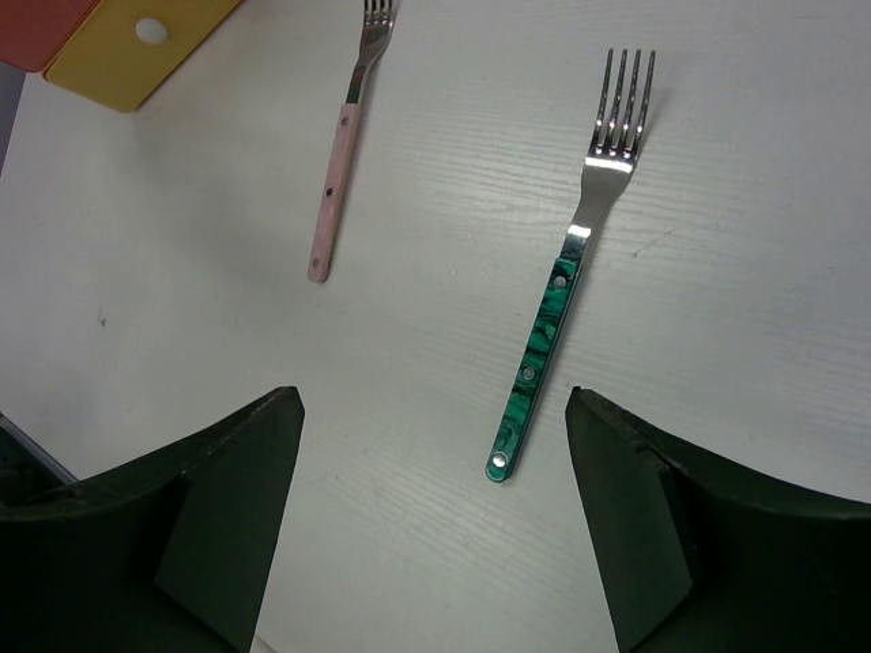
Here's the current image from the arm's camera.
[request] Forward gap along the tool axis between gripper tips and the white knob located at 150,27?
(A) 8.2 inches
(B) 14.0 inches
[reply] B
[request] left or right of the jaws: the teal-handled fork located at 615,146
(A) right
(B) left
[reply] A
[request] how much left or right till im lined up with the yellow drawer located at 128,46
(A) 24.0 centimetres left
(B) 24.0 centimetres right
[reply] A
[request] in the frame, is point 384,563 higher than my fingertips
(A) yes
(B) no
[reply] B
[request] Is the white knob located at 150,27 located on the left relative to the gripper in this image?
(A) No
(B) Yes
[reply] B
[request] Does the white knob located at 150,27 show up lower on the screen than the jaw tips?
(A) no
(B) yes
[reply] A
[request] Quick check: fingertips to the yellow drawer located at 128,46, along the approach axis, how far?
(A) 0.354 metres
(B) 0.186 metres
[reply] A
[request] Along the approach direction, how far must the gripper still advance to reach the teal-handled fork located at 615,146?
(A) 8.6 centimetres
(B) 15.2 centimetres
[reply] B
